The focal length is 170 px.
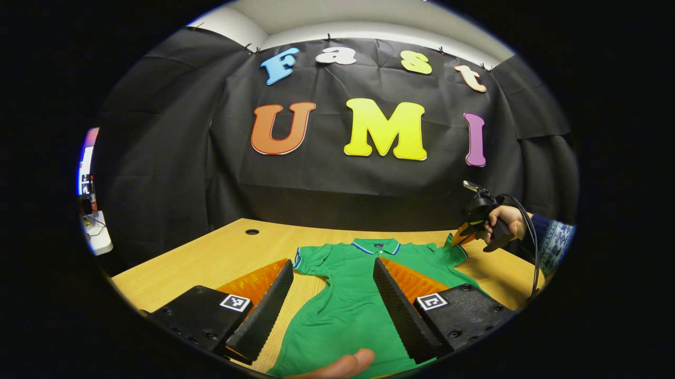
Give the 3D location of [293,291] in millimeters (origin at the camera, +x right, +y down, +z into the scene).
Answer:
(-80, 210, 263)

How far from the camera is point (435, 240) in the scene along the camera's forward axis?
52.1cm

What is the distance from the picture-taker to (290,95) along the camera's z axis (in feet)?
2.16

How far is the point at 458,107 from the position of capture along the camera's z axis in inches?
22.21

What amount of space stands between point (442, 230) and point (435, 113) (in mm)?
627

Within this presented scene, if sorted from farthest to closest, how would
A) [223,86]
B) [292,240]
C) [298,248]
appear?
[223,86]
[292,240]
[298,248]

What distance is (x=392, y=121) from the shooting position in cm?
62.4

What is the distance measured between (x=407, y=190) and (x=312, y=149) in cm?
42.9

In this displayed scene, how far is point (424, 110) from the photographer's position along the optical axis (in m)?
0.61

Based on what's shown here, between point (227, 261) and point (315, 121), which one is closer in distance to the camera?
point (227, 261)

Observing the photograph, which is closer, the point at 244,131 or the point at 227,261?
the point at 227,261

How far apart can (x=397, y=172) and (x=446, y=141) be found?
30.9 centimetres

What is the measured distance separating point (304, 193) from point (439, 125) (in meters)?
0.70

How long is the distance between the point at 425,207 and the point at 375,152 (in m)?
0.34

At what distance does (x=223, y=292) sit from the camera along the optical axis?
0.06 meters

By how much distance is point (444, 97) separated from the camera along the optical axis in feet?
1.94

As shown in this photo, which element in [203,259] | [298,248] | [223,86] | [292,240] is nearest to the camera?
[203,259]

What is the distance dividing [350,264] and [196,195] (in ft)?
2.51

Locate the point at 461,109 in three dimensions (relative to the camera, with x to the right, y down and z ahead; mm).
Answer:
(623, -483, 558)

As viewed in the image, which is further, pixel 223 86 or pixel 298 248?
pixel 223 86

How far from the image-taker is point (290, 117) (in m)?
0.66

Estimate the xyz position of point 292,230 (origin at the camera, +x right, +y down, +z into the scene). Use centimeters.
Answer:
(-16.5, 15.4, 61.3)

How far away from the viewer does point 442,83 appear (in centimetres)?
58.0
